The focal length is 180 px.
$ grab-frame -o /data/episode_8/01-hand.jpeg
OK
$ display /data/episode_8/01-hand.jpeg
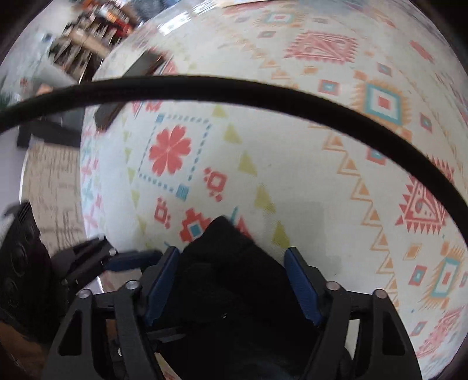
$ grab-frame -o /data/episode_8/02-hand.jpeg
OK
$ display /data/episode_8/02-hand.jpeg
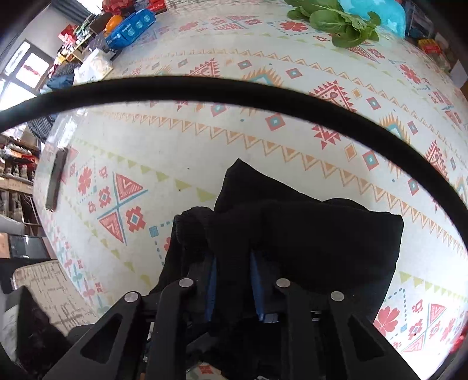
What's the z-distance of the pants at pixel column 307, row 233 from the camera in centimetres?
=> 11.3
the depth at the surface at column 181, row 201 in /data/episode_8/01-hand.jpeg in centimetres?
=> 14.5
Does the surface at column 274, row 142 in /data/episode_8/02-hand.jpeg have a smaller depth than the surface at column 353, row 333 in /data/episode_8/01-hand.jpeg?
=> No.
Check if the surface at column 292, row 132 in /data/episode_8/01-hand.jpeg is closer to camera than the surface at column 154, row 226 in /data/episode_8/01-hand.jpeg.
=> Yes.
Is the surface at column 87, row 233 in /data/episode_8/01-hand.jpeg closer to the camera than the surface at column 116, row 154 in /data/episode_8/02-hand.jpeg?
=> Yes.
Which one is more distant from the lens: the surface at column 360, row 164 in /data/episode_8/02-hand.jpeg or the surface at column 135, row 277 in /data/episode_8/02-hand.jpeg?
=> surface at column 135, row 277 in /data/episode_8/02-hand.jpeg
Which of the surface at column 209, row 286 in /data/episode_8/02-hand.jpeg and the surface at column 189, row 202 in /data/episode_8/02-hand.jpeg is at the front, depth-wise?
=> surface at column 209, row 286 in /data/episode_8/02-hand.jpeg
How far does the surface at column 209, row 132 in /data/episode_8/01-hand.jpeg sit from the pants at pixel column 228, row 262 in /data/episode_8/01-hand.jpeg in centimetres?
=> 10.2
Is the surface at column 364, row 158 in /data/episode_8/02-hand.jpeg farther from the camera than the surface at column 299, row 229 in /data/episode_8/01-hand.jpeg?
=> Yes.
